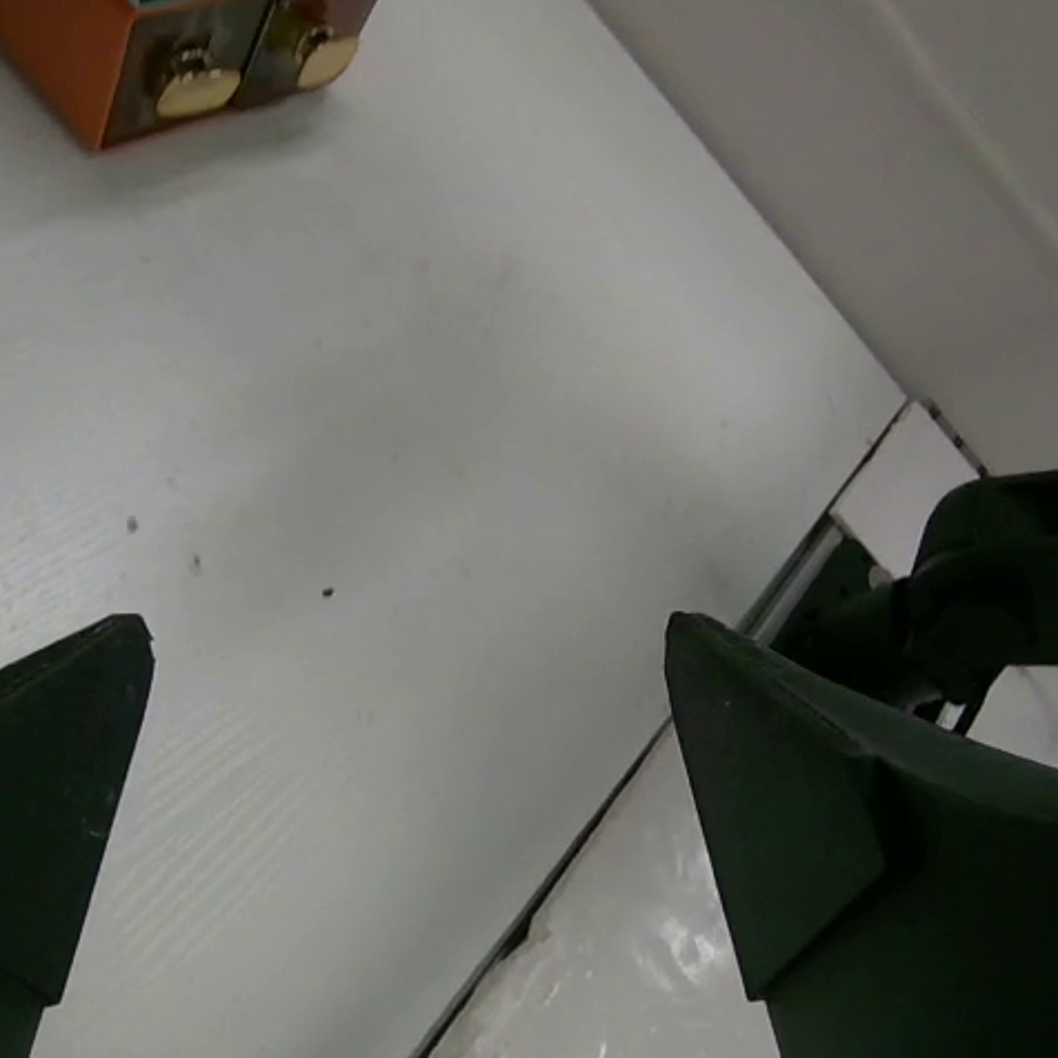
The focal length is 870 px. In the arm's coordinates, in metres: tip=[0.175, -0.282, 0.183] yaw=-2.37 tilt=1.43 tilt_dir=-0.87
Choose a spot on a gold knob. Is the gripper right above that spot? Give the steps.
Gold knob: pixel (198, 90)
Where the gripper would land: (164, 824)
Error right in the picture ~ -0.042 m (measured in the arm's xy plane; from this camera angle, the point appears right of the landing spot)
Error up in the picture ~ 0.294 m
Picture right, in the arm's axes = (cos(yaw), sin(yaw)) = (cos(-2.37), sin(-2.37)) = (-0.717, -0.697)
Picture up, in the arm's axes = (-sin(yaw), cos(yaw)) = (0.697, -0.717)
Move = error right * picture right + error up * picture up = -0.042 * (-0.717, -0.697) + 0.294 * (0.697, -0.717) = (0.235, -0.182) m
Goal = tip + move = (0.175, -0.282) + (0.235, -0.182) = (0.410, -0.464) m
Distance to move = sqrt(0.235**2 + (-0.182)**2) = 0.297 m
Lined up (within 0.02 m)? 0.297 >= 0.02, so no
